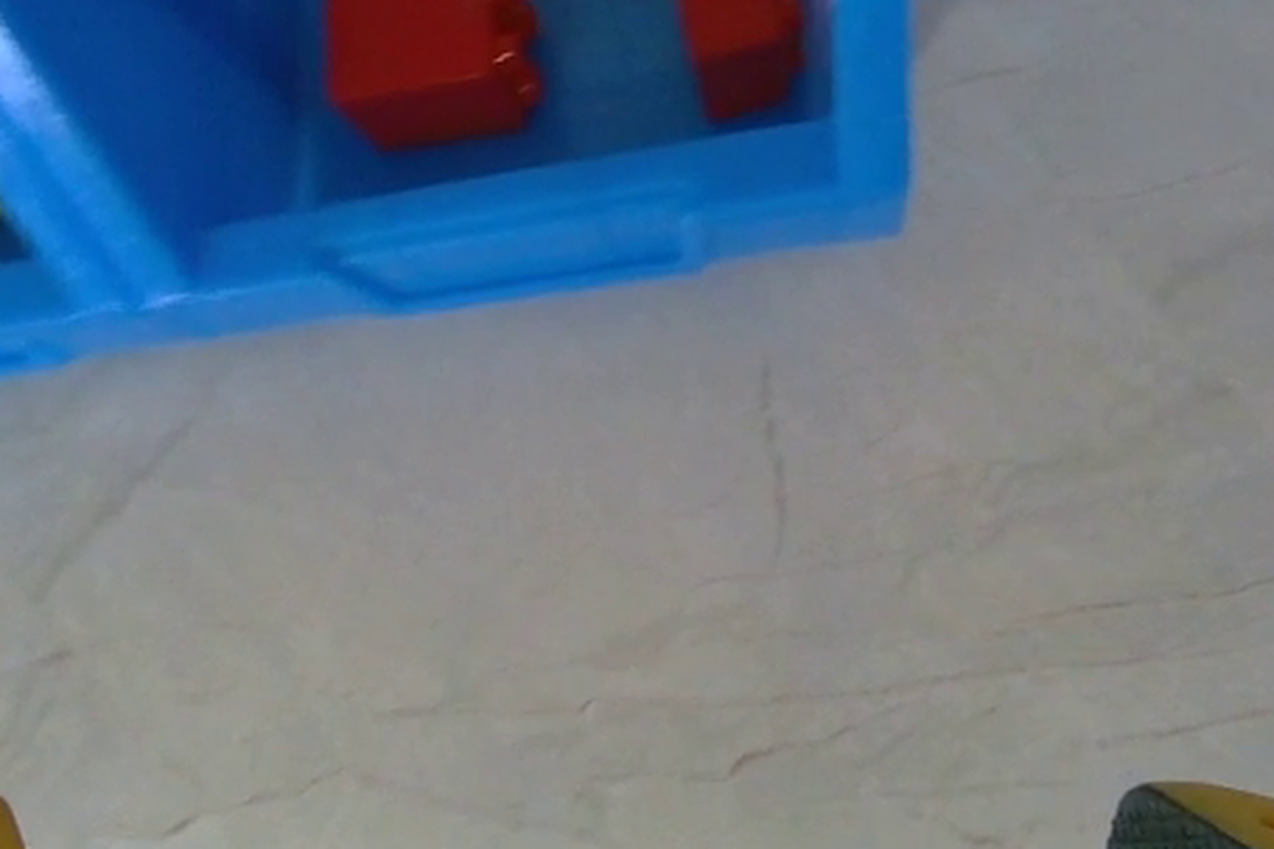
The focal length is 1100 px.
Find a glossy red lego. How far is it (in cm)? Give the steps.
Pixel: (435, 26)
Opposite edges: (329, 62), (537, 30)
Apparent size = √((537 − 329)² + (62 − 30)²) = 210 px
True size ≈ 5.0 cm
Depth = focal length × true size / apparent size = 1100 × 5.0 / 210 = 26.2 cm
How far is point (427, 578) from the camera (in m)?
0.260
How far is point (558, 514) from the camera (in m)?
0.255
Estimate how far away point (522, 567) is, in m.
0.255
